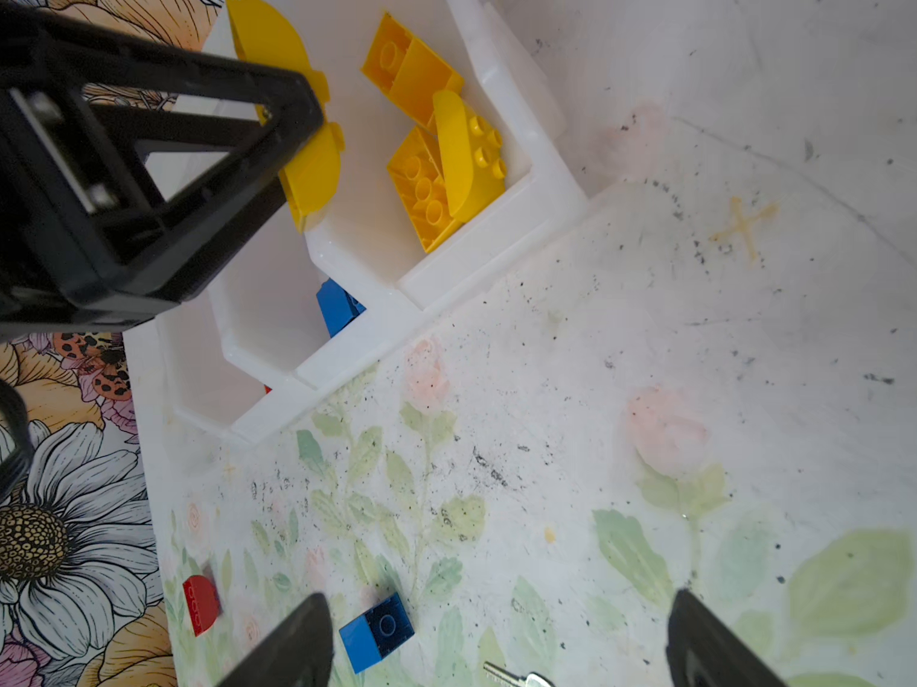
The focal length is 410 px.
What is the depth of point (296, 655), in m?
0.077
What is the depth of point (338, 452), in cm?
34.4
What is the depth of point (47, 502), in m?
0.591
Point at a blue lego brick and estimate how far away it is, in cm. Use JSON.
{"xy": [338, 305], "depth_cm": 30.2}
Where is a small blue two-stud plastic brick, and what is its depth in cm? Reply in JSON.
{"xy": [379, 629], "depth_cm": 28.9}
